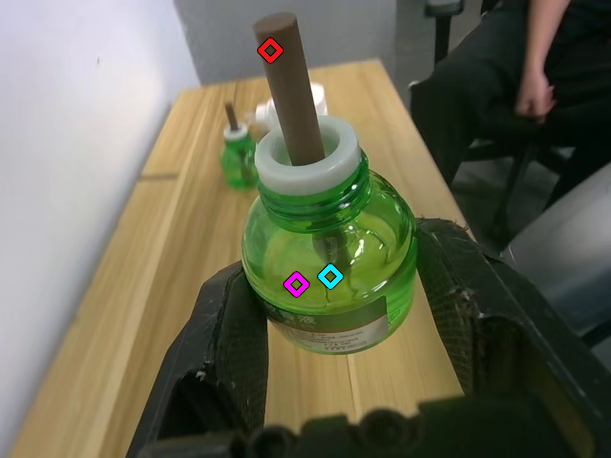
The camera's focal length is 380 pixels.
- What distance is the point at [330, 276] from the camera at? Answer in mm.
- roughly 80 mm
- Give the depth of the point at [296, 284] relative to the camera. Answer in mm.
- roughly 81 mm
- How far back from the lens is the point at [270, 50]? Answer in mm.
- roughly 64 mm
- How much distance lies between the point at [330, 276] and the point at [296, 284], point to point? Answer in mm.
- roughly 8 mm
